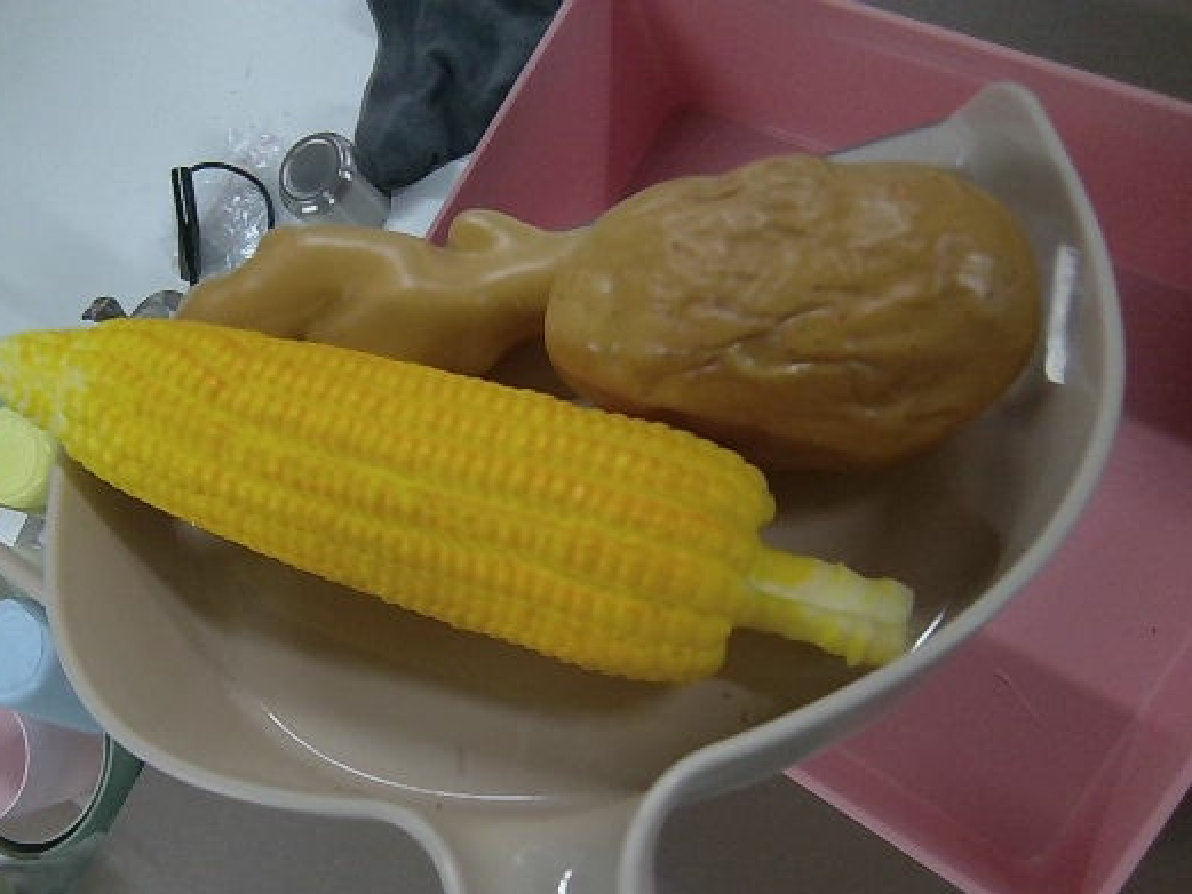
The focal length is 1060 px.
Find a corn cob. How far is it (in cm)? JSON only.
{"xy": [534, 520], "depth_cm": 17.0}
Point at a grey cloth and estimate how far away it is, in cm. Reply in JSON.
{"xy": [451, 56], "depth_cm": 66.3}
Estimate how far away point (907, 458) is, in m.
0.183
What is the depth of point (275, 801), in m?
0.168
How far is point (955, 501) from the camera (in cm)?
19.1
